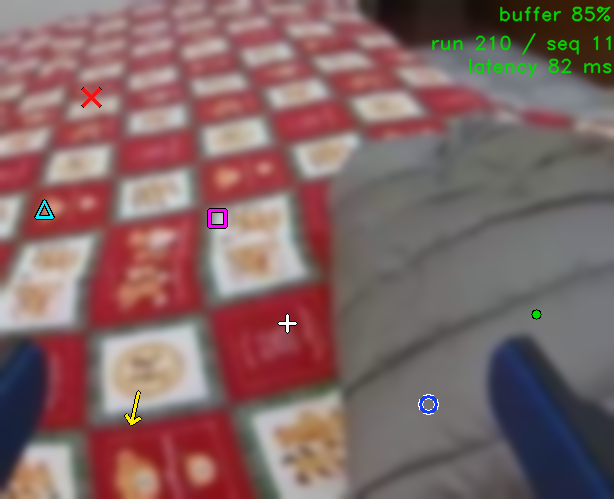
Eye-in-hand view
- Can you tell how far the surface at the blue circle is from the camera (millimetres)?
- About 276 mm
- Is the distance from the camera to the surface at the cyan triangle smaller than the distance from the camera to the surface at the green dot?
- No
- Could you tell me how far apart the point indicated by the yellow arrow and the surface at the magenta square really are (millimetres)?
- About 246 mm
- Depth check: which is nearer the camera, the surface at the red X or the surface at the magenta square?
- The surface at the magenta square
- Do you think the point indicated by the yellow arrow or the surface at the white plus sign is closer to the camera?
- The point indicated by the yellow arrow
